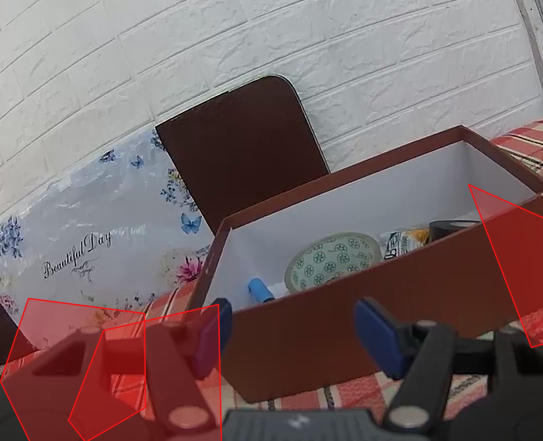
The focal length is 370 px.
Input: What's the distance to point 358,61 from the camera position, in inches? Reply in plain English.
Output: By my estimate, point 358,61 is 20.6 in from the camera.
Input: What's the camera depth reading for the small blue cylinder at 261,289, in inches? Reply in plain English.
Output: The small blue cylinder at 261,289 appears at a camera distance of 15.0 in.
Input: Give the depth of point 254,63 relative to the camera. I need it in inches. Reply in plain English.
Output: The z-distance from the camera to point 254,63 is 20.3 in.
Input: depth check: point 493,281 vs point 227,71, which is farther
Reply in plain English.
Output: Comparing point 493,281 with point 227,71, the object at greater depth is point 227,71.
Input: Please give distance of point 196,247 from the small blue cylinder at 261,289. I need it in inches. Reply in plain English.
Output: As the crow flies, point 196,247 to the small blue cylinder at 261,289 is 8.7 in.
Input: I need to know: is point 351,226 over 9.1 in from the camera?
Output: Yes.
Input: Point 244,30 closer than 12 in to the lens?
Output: No.
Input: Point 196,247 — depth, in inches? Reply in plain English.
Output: The camera sees point 196,247 at a depth of 22.6 in.
